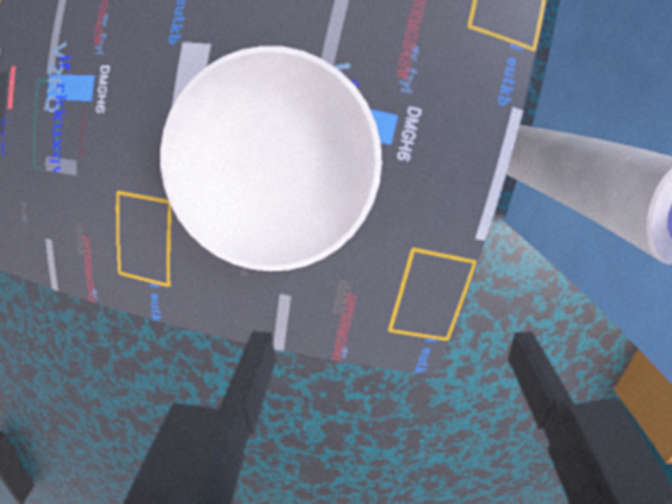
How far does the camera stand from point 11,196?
0.266 metres

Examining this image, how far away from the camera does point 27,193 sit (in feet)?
0.866

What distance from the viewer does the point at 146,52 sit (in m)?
0.221

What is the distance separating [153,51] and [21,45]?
5.83 inches

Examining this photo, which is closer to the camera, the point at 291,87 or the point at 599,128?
the point at 291,87

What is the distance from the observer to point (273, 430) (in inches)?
52.71

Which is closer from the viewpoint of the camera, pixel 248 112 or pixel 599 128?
pixel 248 112

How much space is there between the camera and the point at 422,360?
299 mm

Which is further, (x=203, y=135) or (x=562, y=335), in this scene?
(x=562, y=335)

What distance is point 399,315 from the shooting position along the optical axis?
0.932 ft

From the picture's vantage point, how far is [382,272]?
0.272 m

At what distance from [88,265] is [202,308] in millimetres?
113

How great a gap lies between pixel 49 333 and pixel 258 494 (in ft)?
3.848

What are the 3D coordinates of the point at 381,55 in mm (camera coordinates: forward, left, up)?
(218, -27, 124)

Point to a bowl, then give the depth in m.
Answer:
(270, 158), 0.242 m

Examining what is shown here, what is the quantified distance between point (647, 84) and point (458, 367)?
1.007m

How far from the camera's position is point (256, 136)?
0.237 m

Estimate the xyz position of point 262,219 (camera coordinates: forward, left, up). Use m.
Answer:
(0.253, 0.049, 0.022)
